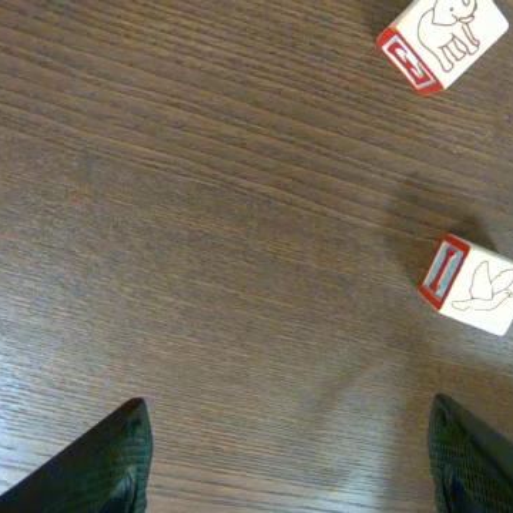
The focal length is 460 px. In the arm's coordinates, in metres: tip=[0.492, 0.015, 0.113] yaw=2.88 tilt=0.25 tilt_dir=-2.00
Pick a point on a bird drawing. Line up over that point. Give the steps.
Bird drawing: pixel (489, 292)
Spot straight below the gripper: (280, 277)
Gap right in the image ≈ 0.084 m
Gap up in the image ≈ 0.001 m
Image right, in the arm's axes = (cos(yaw), sin(yaw)) = (cos(2.88), sin(2.88)) = (-0.966, 0.259)
Image up, in the arm's axes = (-sin(yaw), cos(yaw)) = (-0.259, -0.966)
Move = gap right × image right + gap up × image up = 0.084 × (-0.966, 0.259) + 0.001 × (-0.259, -0.966) = (-0.081, 0.021) m
Target = tip + move = (0.492, 0.015) + (-0.081, 0.021) = (0.411, 0.036) m
Distance to move = √((-0.081)² + 0.021²) = 0.084 m
Already lined up (within 0.02 m)? 0.084 ≥ 0.02, so no
